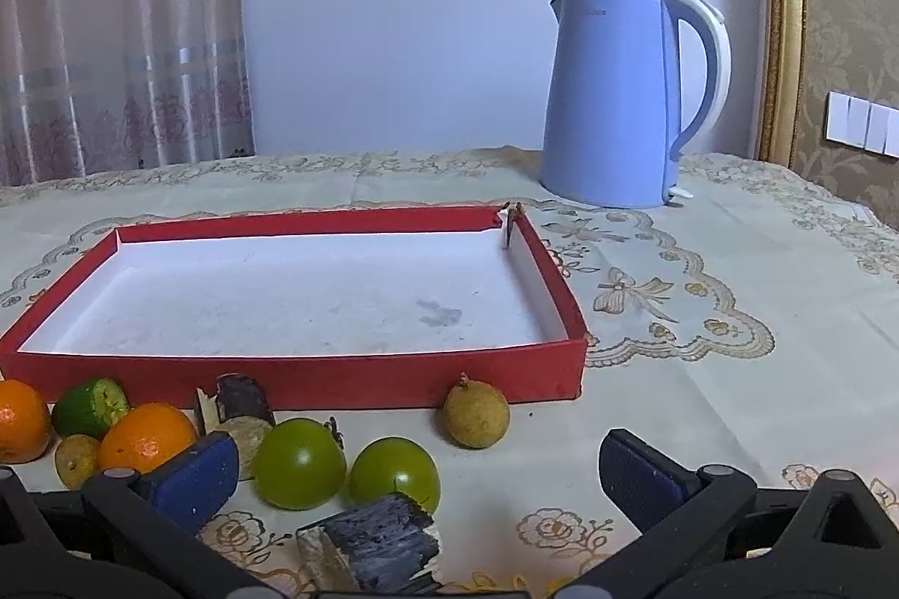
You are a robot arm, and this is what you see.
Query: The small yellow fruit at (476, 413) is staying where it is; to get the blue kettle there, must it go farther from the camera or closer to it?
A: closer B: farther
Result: A: closer
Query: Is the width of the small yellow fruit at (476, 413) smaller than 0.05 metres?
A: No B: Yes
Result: B: Yes
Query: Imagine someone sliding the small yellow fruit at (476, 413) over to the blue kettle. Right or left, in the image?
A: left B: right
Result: B: right
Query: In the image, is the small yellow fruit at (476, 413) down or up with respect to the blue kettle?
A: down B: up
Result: A: down
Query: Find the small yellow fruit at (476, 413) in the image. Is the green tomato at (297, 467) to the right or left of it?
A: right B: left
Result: B: left
